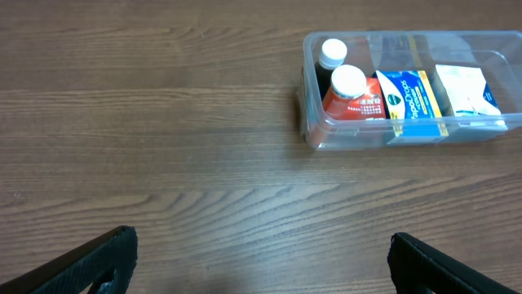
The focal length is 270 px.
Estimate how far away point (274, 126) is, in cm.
38.7
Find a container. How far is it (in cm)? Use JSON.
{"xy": [410, 50], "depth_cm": 37.0}
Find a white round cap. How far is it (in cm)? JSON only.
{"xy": [334, 50], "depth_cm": 30.1}
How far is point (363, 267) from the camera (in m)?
0.324
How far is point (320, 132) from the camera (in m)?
0.318
